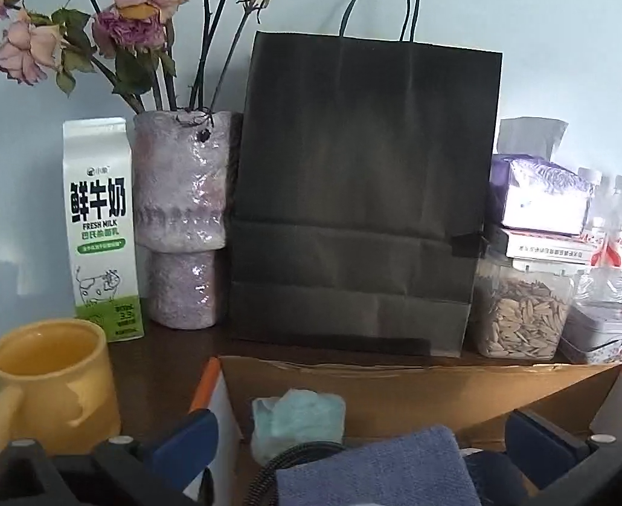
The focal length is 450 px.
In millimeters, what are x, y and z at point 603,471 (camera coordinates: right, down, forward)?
(57, 42, 67)

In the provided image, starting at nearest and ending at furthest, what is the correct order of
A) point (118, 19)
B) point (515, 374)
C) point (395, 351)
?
point (515, 374), point (118, 19), point (395, 351)

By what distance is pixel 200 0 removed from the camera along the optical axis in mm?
489

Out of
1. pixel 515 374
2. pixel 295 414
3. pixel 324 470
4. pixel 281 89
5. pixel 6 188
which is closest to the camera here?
pixel 324 470

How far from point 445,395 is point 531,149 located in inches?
11.40

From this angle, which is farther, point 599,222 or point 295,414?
point 599,222

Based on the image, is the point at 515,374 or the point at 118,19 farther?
the point at 118,19

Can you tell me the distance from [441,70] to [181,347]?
1.271ft

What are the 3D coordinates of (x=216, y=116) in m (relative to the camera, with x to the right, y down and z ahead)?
(-0.099, -0.141, 0.444)

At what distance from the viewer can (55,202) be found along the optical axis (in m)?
0.595

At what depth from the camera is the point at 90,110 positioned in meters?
0.557

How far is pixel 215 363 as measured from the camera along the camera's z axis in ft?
0.940

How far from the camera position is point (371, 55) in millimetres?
426

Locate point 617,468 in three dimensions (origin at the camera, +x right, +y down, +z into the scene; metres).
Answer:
(0.061, 0.042, 0.067)

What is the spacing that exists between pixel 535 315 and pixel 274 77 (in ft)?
1.223

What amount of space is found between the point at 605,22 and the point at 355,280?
1.619ft

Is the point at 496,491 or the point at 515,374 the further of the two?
the point at 515,374

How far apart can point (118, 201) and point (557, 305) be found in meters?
0.477

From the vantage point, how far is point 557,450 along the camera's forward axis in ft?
0.302

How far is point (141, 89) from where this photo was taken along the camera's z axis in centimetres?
43.0

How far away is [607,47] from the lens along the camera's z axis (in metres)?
0.468

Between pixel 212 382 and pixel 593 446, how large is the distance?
0.745 feet

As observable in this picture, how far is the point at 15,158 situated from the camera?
1.922 ft
